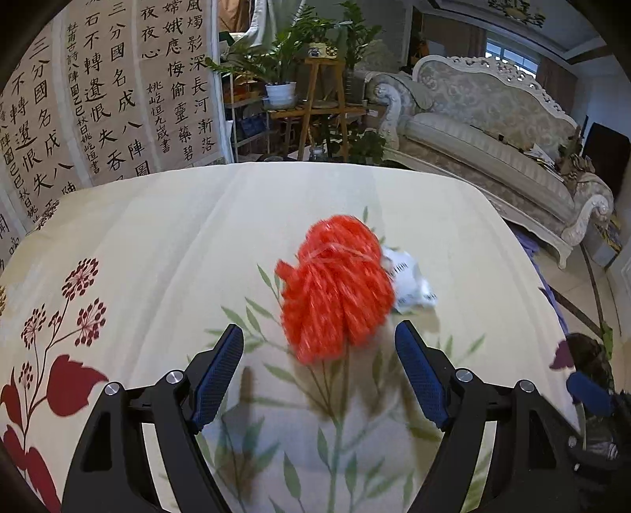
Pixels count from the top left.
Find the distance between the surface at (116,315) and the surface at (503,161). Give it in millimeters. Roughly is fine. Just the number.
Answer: 1654
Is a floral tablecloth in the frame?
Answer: Yes
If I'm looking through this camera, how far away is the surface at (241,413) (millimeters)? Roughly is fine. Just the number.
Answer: 102
